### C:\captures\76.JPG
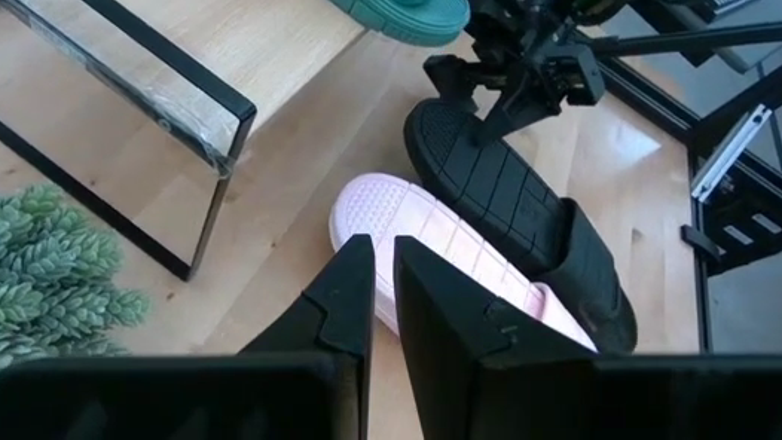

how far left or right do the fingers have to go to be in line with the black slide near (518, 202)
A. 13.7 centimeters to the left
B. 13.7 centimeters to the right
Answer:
B
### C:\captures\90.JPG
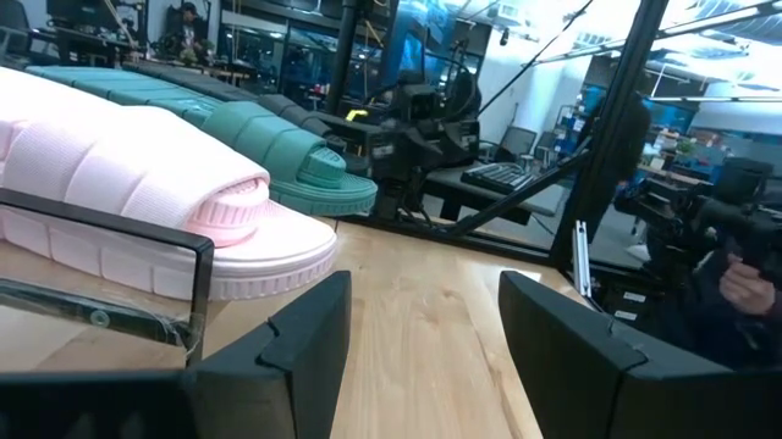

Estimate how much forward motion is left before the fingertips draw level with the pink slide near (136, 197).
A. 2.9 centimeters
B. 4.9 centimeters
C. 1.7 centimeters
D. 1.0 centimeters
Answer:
B
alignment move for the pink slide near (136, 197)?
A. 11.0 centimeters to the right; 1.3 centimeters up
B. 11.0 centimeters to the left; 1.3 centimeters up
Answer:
B
